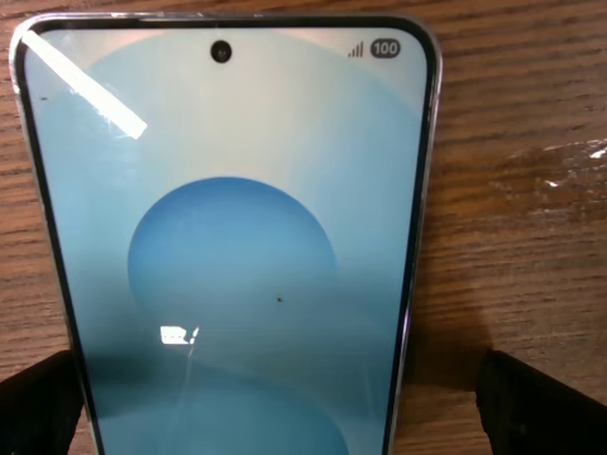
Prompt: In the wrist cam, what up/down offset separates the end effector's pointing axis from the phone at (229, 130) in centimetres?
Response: Target offset 5.6 centimeters up.

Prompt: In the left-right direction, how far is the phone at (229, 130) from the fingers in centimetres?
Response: Something like 0.9 centimeters left.

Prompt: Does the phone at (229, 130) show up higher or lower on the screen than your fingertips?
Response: The phone at (229, 130) is higher in the photo.

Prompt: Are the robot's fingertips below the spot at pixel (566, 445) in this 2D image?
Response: No.

